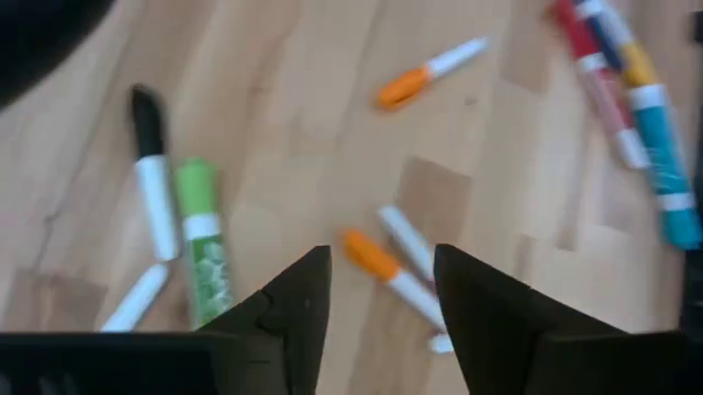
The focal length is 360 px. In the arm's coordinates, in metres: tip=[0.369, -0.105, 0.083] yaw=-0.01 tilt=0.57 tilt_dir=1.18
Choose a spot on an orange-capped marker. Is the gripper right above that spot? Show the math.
Orange-capped marker: at (378, 261)
Where the gripper would land: (335, 263)
Error right in the picture ≈ 0.022 m
Error up in the picture ≈ 0.000 m
Picture right, in the arm's axes = (cos(yaw), sin(yaw)) = (cos(-0.01), sin(-0.01)) = (1.000, -0.010)
Picture up, in the arm's axes = (-sin(yaw), cos(yaw)) = (0.010, 1.000)
Move = error right × picture right + error up × picture up = 0.022 × (1.000, -0.010) + 0.000 × (0.010, 1.000) = (0.022, 0.000) m
Goal = tip + move = (0.369, -0.105) + (0.022, 0.000) = (0.391, -0.105) m
Length of the move = √(0.022² + 0.000²) = 0.022 m
Lined up (within 0.02 m)? 0.022 ≥ 0.02, so no
